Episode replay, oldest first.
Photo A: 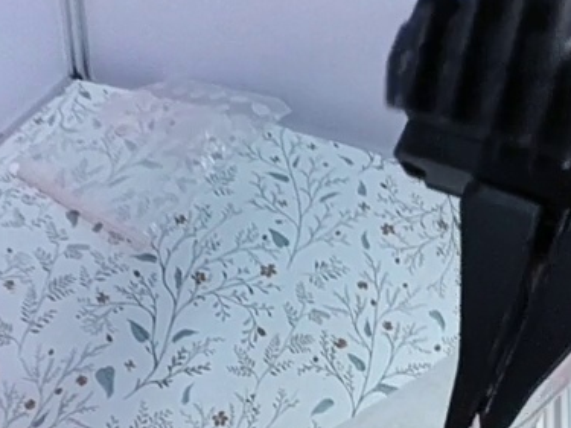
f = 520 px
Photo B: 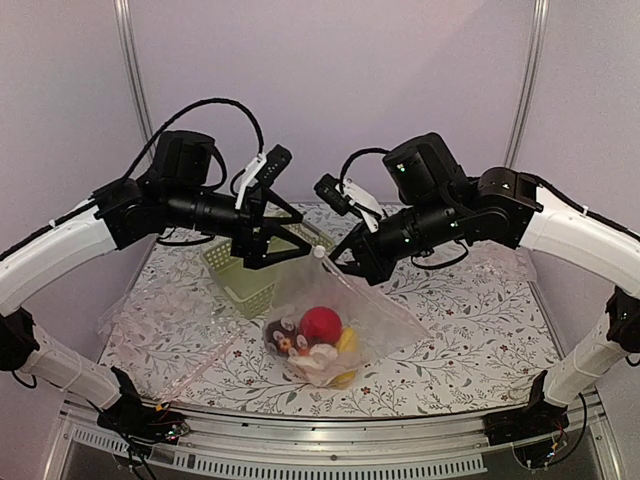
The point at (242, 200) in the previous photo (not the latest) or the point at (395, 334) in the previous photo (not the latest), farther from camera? point at (242, 200) in the previous photo (not the latest)
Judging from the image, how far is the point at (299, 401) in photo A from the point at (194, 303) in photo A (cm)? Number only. 15.0
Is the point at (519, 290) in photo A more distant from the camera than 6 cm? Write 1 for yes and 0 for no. 1
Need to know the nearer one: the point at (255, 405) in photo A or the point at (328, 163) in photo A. point at (255, 405) in photo A
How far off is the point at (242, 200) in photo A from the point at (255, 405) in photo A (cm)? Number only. 27.3
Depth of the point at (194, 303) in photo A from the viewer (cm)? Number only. 52.5
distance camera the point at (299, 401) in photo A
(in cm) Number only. 45.4
